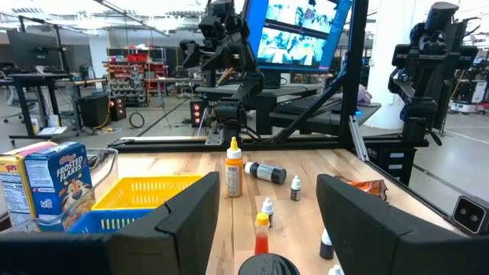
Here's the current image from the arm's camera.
After the gripper moves 0.11 m in its pointing direction, are the fingertips beyond the point level with the blue cereal box at column 56, row 165? Reply YES or NO.
Answer: NO
is the robot's hand on the left or right of the yellow box at column 14, row 179 in this shot?
Answer: Right
Would moving the blue cereal box at column 56, row 165 left or right bring it to the horizontal centre of the image?
Answer: Right
